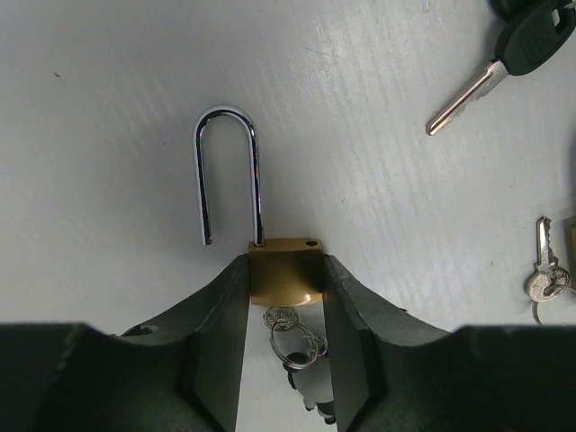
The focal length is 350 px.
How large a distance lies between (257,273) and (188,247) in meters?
0.031

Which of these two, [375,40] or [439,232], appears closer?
[375,40]

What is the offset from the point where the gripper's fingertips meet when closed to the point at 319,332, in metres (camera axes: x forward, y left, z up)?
(0.019, -0.015, -0.036)

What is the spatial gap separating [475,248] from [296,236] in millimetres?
79

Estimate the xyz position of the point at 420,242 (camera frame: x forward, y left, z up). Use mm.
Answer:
(151, -56, -9)

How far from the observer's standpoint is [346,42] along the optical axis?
117 mm

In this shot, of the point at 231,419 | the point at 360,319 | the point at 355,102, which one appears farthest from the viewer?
the point at 355,102

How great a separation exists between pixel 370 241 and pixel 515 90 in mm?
77

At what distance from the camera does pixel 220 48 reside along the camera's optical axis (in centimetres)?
11.6

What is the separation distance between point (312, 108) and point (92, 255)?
0.352ft

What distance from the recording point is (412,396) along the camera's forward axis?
0.049m

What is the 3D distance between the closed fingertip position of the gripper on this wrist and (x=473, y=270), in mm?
85

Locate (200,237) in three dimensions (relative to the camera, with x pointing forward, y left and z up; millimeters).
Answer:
(145, 37, -6)

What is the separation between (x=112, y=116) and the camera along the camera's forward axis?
0.405 feet

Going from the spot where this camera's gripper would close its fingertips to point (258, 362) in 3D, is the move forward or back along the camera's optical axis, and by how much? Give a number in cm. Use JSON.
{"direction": "forward", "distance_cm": 2.5}

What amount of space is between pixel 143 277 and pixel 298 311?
7.0cm

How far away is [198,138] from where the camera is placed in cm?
12.7

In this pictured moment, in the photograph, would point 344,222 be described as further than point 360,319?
Yes

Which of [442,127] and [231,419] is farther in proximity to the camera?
[442,127]

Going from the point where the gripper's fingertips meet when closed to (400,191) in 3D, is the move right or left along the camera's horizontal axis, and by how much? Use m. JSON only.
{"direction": "right", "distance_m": 0.046}

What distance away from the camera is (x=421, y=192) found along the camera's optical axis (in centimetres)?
14.1

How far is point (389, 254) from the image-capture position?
0.152m

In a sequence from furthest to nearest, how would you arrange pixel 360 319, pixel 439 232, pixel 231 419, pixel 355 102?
pixel 439 232
pixel 355 102
pixel 231 419
pixel 360 319

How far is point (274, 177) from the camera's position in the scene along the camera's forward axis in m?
0.136

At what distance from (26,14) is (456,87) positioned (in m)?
0.144

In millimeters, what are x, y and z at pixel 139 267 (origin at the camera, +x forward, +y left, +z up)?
(149, 64, -20)

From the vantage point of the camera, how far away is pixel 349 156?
13.3 cm
